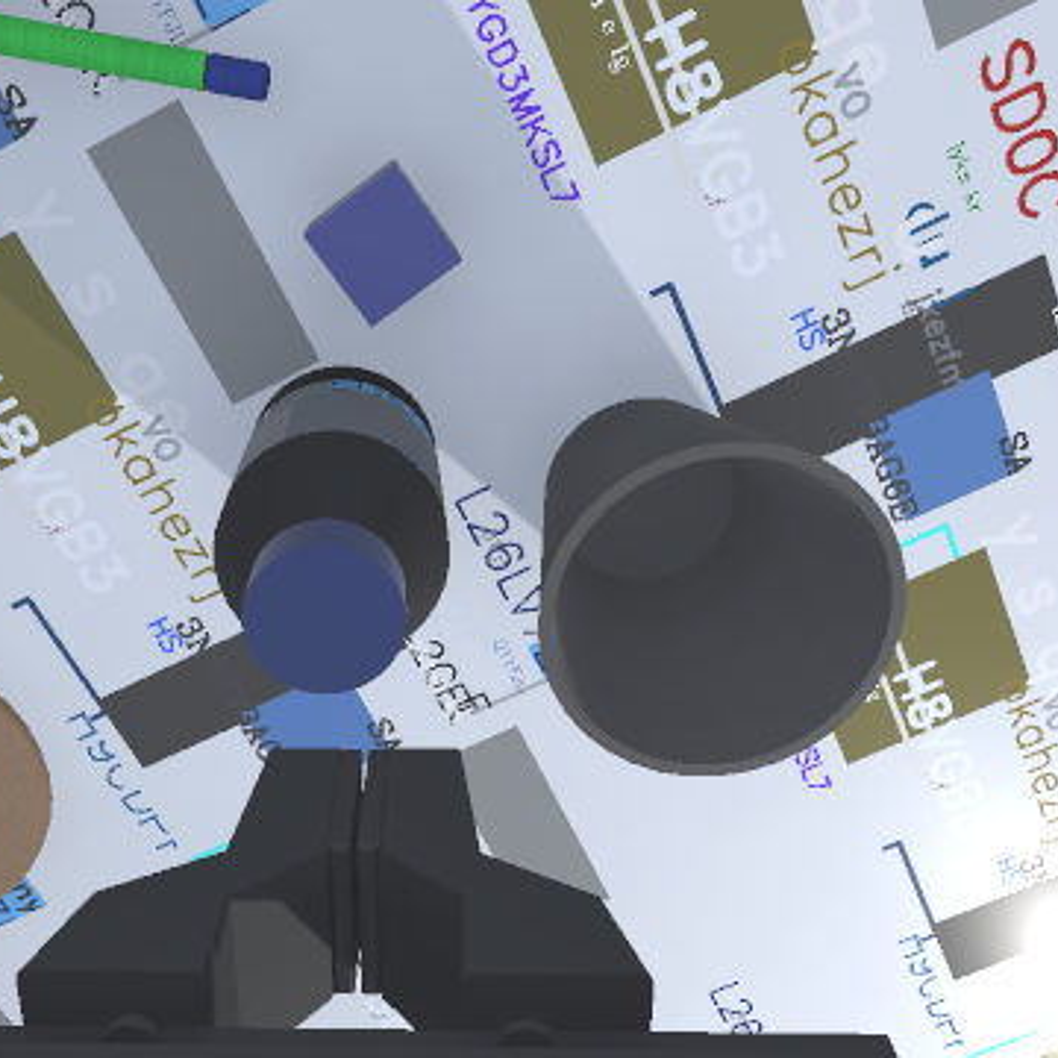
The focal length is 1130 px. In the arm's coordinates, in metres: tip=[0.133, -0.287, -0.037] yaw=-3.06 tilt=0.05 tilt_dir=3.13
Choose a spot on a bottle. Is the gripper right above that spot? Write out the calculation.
Bottle: pixel (333, 530)
Going straight down, the gripper lands at: (373, 609)
Offset right in the image ~ -0.007 m
Offset up in the image ~ 0.013 m
Image right, in the arm's axes = (cos(yaw), sin(yaw)) = (cos(-3.06), sin(-3.06)) = (-0.997, -0.082)
Image up, in the arm's axes = (-sin(yaw), cos(yaw)) = (0.082, -0.997)
Move = offset right * image right + offset up * image up = -0.007 * (-0.997, -0.082) + 0.013 * (0.082, -0.997) = (0.008, -0.012) m
Goal = tip + move = (0.133, -0.287) + (0.008, -0.012) = (0.141, -0.299) m
Distance to move = sqrt(0.008**2 + (-0.012)**2) = 0.014 m
Lined up (within 0.02 m)? 0.014 < 0.02, so yes
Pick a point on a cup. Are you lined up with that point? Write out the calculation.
Cup: pixel (709, 589)
Going straight down, the gripper lands at: (373, 609)
Offset right in the image ~ 0.086 m
Offset up in the image ~ -0.034 m
Image right, in the arm's axes = (cos(yaw), sin(yaw)) = (cos(-3.06), sin(-3.06)) = (-0.997, -0.082)
Image up, in the arm's axes = (-sin(yaw), cos(yaw)) = (0.082, -0.997)
Move = offset right * image right + offset up * image up = 0.086 * (-0.997, -0.082) + (-0.034) * (0.082, -0.997) = (-0.089, 0.027) m
Goal = tip + move = (0.133, -0.287) + (-0.089, 0.027) = (0.044, -0.260) m
Distance to move = sqrt((-0.089)**2 + 0.027**2) = 0.093 m
Lined up (within 0.02 m)? 0.093 >= 0.02, so no
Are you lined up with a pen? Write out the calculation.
Pen: pixel (33, 42)
Going straight down, the gripper lands at: (373, 609)
Offset right in the image ~ -0.074 m
Offset up in the image ~ 0.098 m
Image right, in the arm's axes = (cos(yaw), sin(yaw)) = (cos(-3.06), sin(-3.06)) = (-0.997, -0.082)
Image up, in the arm's axes = (-sin(yaw), cos(yaw)) = (0.082, -0.997)
Move = offset right * image right + offset up * image up = -0.074 * (-0.997, -0.082) + 0.098 * (0.082, -0.997) = (0.082, -0.092) m
Goal = tip + move = (0.133, -0.287) + (0.082, -0.092) = (0.215, -0.379) m
Distance to move = sqrt(0.082**2 + (-0.092)**2) = 0.123 m
Lined up (within 0.02 m)? 0.123 >= 0.02, so no
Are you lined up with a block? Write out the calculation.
Block: pixel (383, 242)
Going straight down, the gripper lands at: (373, 609)
Offset right in the image ~ 0.003 m
Offset up in the image ~ 0.056 m
Image right, in the arm's axes = (cos(yaw), sin(yaw)) = (cos(-3.06), sin(-3.06)) = (-0.997, -0.082)
Image up, in the arm's axes = (-sin(yaw), cos(yaw)) = (0.082, -0.997)
Move = offset right * image right + offset up * image up = 0.003 * (-0.997, -0.082) + 0.056 * (0.082, -0.997) = (0.002, -0.056) m
Goal = tip + move = (0.133, -0.287) + (0.002, -0.056) = (0.135, -0.343) m
Distance to move = sqrt(0.002**2 + (-0.056)**2) = 0.056 m
Lined up (within 0.02 m)? 0.056 >= 0.02, so no
